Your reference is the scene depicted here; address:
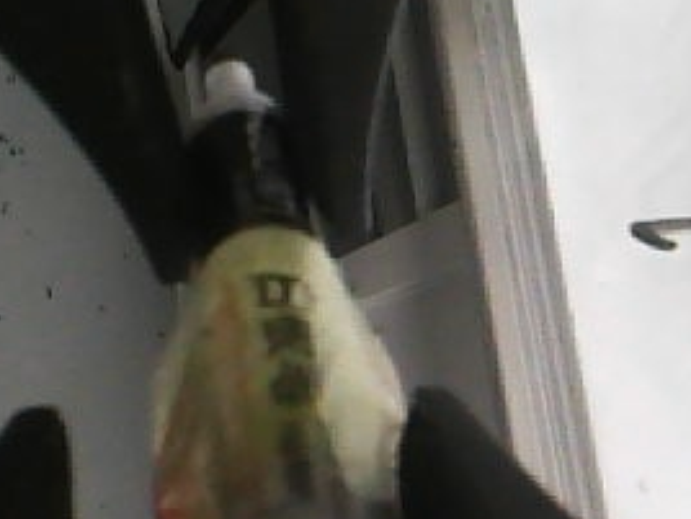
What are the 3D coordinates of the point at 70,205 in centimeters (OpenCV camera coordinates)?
(-23.7, -4.6, 107.4)

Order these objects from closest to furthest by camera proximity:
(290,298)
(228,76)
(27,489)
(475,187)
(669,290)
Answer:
(27,489), (290,298), (228,76), (669,290), (475,187)

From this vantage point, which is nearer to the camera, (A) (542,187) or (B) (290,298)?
(B) (290,298)

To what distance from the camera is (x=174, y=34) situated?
640mm

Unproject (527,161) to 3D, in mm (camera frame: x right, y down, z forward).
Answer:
(41, -23, 292)

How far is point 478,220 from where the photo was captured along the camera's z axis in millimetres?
297

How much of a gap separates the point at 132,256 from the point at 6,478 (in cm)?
100.3

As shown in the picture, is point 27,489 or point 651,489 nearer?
point 27,489

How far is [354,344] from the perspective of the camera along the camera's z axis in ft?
0.395

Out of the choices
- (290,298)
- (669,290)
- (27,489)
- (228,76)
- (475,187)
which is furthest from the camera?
(475,187)

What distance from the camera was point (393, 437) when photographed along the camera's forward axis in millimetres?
111

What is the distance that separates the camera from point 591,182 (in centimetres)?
28.5

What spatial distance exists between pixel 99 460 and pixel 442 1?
81.6 centimetres

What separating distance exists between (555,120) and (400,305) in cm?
15.5

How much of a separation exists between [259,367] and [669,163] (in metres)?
0.182

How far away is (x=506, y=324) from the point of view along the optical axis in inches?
11.52

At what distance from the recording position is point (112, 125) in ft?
0.420

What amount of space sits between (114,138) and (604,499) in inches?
7.21

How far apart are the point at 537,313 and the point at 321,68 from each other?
6.65 inches

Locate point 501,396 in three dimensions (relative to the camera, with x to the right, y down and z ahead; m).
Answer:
(0.035, 0.031, 0.294)

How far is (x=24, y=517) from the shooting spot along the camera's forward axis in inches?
3.71

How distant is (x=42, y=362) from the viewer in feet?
3.425
